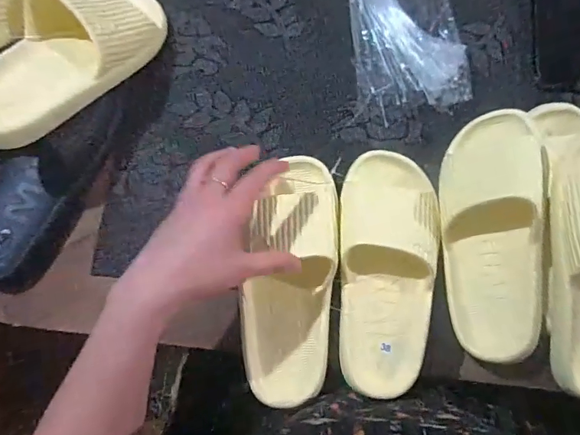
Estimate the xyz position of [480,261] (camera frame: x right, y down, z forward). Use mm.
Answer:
(194, 45, 435)

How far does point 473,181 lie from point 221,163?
26.2 centimetres

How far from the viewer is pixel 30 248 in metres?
0.480

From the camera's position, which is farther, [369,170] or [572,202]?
[369,170]

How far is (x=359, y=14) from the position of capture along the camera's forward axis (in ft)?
1.707

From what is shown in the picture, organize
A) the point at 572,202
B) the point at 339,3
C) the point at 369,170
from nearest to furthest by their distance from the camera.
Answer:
the point at 572,202
the point at 369,170
the point at 339,3

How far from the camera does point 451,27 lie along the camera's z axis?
52.9 cm

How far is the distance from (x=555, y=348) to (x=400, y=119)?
11.57 inches

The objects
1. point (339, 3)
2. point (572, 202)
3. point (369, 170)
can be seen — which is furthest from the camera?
point (339, 3)

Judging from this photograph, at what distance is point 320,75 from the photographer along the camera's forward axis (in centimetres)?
52.7

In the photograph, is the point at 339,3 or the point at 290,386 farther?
the point at 339,3

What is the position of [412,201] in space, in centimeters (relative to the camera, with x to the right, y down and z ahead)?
(12.6, -1.6, 44.5)

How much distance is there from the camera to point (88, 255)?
1.614 ft

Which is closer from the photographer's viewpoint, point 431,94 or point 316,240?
point 316,240

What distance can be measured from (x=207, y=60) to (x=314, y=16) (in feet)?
0.462

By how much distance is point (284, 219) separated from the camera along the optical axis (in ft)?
1.426

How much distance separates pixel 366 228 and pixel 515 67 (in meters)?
0.289

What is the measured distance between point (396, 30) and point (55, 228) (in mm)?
448

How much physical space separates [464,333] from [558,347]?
89 millimetres

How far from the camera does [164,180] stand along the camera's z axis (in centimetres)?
51.6

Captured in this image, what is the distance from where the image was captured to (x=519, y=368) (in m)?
0.425

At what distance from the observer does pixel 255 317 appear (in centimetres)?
44.7

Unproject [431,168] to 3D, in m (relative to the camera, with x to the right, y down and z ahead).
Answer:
(0.161, -0.056, 0.494)
